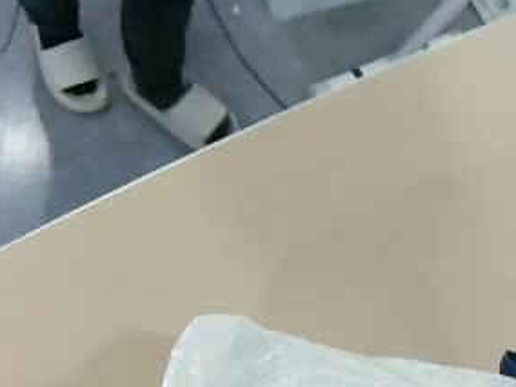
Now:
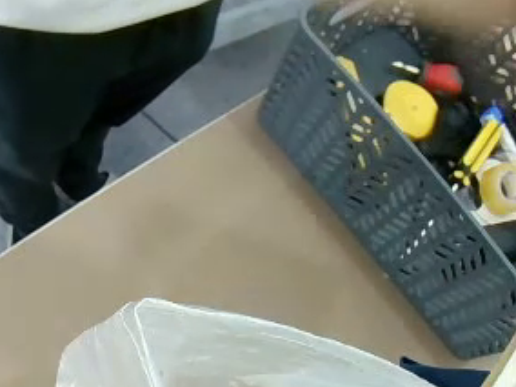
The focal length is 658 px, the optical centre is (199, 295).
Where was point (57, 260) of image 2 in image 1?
[135, 224]
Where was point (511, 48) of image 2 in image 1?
out of view
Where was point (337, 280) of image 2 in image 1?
[420, 282]
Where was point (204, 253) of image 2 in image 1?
[288, 236]
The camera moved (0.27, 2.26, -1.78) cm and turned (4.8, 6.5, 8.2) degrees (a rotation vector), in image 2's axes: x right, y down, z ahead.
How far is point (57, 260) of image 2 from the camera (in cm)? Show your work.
In image 1: (135, 224)
Lens distortion: small
Without the rotation = (135, 224) rotated by (-4.8, -6.5, -8.2) degrees = (53, 294)
Disparity in y = 294 − 260 = 34 px
Pixels from centre = 294 − 295 = -1 px
Depth = (focal length × move down − pixels from centre × move ahead) / disparity = (658 × 2.26 − (-1) × (-1.78)) / 34 = (1487.08 − 1.78) / 34 = 1485.3 / 34 = 43.7 cm
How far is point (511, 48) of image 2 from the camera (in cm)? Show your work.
In image 1: out of view, so can't triangulate
Estimated depth ≈ 51.3 cm
